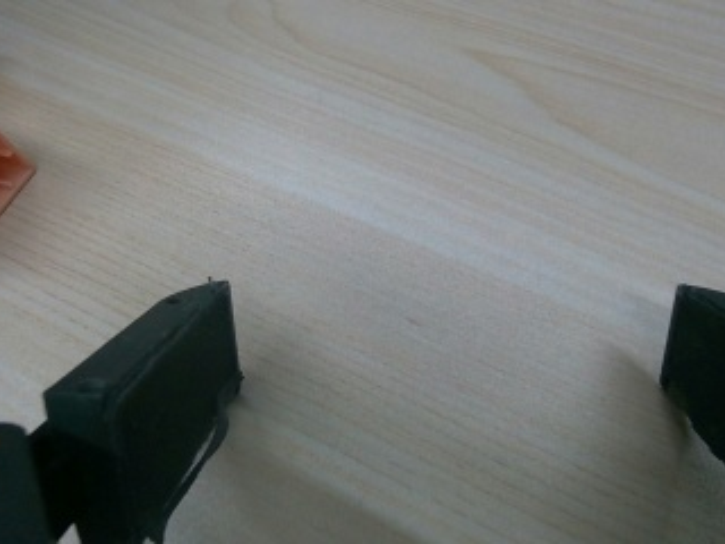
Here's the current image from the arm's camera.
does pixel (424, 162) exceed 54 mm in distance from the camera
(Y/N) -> Y
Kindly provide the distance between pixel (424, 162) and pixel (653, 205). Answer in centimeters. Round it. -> approx. 6 cm
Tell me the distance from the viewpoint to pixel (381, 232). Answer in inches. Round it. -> approx. 5 in
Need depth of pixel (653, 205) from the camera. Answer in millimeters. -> approx. 117 mm
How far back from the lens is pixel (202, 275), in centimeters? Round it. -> approx. 12 cm
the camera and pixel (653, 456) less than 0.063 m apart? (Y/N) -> N
